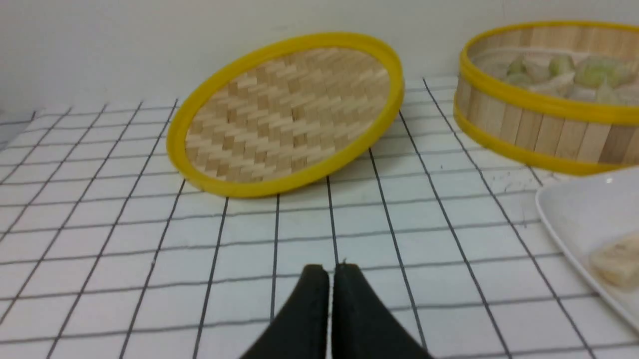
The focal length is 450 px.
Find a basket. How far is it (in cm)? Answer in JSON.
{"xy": [296, 107], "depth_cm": 51.2}
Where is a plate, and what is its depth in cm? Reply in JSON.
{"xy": [586, 206], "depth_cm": 36.3}
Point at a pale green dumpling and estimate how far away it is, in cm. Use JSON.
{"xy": [562, 64], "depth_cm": 51.0}
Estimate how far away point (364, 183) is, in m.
0.43
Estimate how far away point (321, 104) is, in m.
0.50
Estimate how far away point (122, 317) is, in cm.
31.2
